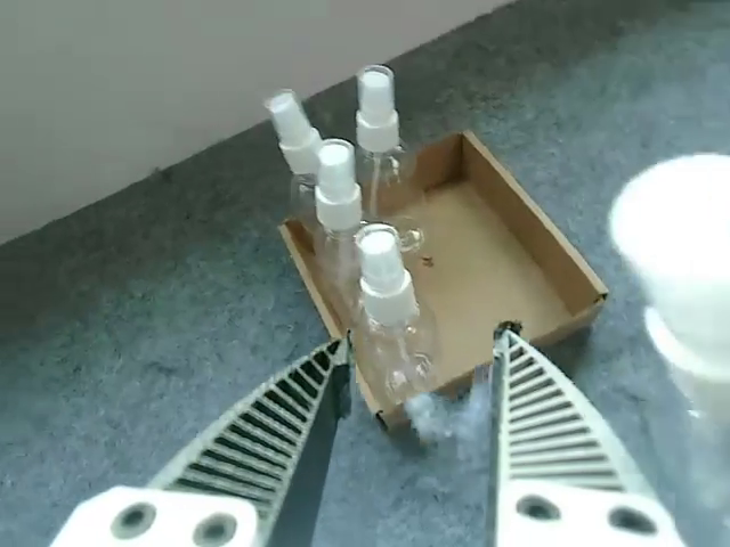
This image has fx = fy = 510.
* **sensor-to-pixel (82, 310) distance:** 40.5 centimetres
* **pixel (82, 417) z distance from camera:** 35.9 centimetres
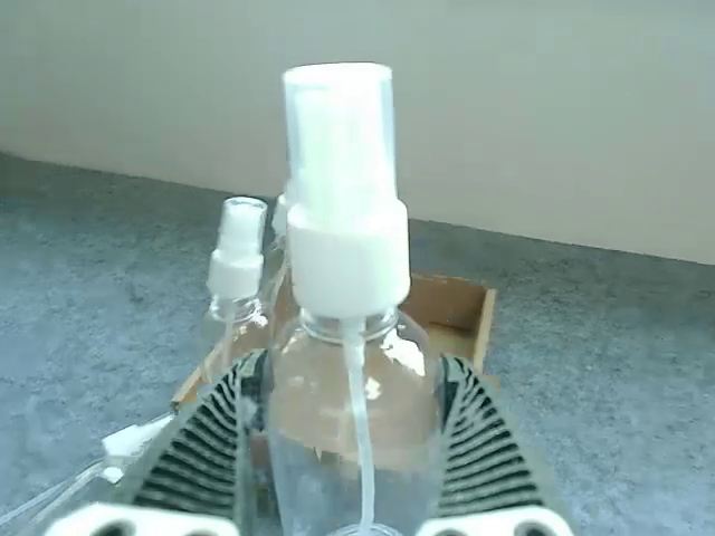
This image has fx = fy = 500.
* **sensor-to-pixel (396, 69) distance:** 44.5 centimetres
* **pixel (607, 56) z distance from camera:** 39.1 centimetres
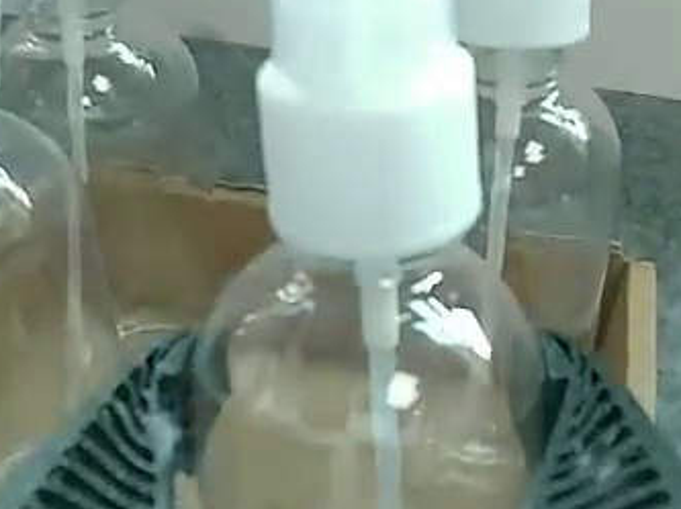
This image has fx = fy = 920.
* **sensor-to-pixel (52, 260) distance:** 15.6 centimetres
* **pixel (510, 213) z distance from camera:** 15.9 centimetres
